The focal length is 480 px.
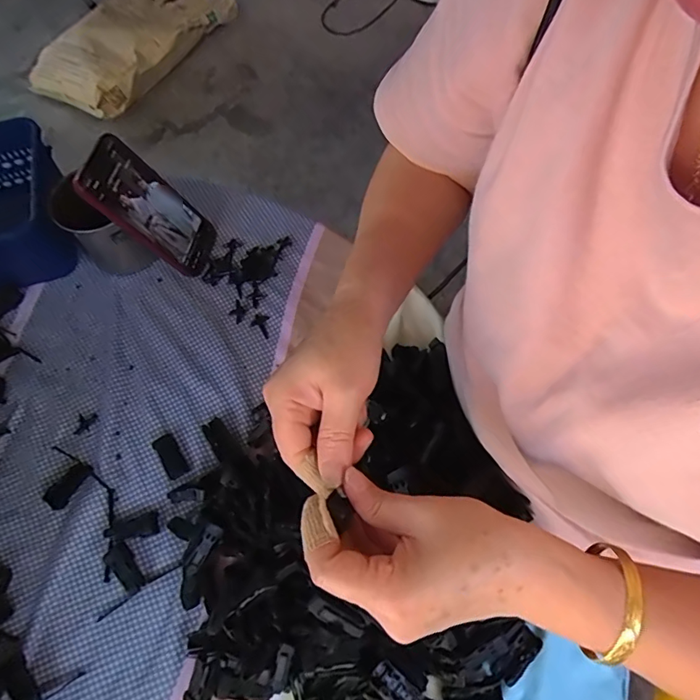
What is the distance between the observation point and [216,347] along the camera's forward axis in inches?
21.41

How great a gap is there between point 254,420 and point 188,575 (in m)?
0.152

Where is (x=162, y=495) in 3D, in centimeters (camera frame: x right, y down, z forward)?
(-18.9, 14.6, 48.2)

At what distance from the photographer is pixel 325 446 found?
0.266 metres

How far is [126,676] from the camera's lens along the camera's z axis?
1.384 ft

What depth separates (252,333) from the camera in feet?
1.802

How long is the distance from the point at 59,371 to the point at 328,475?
427 mm

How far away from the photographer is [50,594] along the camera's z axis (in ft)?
1.470

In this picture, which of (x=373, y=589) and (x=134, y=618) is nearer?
(x=373, y=589)

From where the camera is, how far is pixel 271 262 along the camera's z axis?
0.583 m

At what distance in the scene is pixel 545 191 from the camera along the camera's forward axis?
20.6 cm

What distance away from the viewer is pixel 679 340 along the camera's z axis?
0.635 ft

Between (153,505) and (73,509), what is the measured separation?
79 mm

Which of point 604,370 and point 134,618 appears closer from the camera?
point 604,370

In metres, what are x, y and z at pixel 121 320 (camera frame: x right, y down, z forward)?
(-0.269, -0.035, 0.566)

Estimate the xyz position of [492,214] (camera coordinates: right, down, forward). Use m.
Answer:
(0.071, -0.068, 0.240)

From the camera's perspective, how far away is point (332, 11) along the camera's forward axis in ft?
7.040

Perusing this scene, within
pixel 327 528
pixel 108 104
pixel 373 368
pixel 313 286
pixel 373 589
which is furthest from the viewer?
pixel 108 104

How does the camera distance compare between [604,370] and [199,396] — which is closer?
[604,370]

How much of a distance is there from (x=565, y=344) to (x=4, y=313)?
24.73 inches

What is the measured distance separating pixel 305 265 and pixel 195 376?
184 millimetres

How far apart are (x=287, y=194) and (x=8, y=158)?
1.109m

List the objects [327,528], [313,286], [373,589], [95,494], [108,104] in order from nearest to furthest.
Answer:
[373,589] < [327,528] < [95,494] < [313,286] < [108,104]
